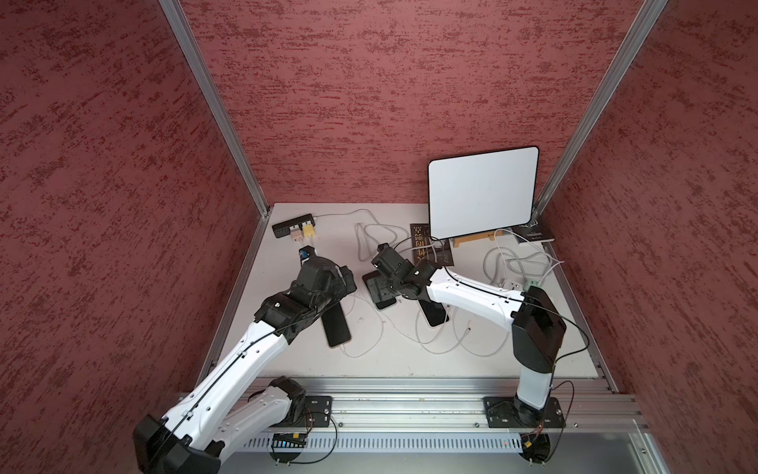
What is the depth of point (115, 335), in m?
0.59
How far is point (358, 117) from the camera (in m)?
0.95
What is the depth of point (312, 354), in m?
0.84
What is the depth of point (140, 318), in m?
0.65
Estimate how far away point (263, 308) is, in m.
0.51
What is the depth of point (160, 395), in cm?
70.7
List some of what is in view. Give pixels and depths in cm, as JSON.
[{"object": "wooden panel stand", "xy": [456, 242], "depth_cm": 108.2}, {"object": "dark book", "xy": [422, 243], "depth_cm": 109.8}]
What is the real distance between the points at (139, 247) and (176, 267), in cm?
12.6
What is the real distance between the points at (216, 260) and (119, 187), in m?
0.39
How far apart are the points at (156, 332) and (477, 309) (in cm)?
75.0
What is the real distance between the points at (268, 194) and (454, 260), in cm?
81.7
